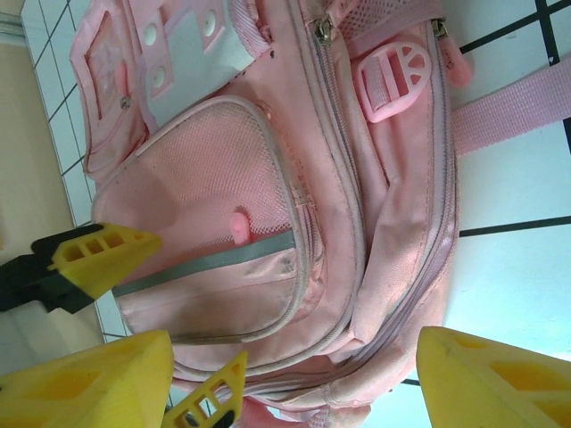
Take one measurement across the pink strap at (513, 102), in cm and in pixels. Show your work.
Actual size ≈ 2.5 cm
Endpoints: (506, 86), (527, 131)
Size in pixels = √((527 − 506)² + (131 − 86)²) = 50 px
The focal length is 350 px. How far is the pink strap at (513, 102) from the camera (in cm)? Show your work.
Depth = focal length × actual size / size in pixels = 350 × 2.5 / 50 = 17.5 cm
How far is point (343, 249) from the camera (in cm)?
19.6
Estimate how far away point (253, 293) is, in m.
0.21
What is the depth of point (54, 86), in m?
0.58
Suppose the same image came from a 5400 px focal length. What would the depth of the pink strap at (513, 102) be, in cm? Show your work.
Depth = focal length × actual size / size in pixels = 5400 × 2.5 / 50 = 270.0 cm
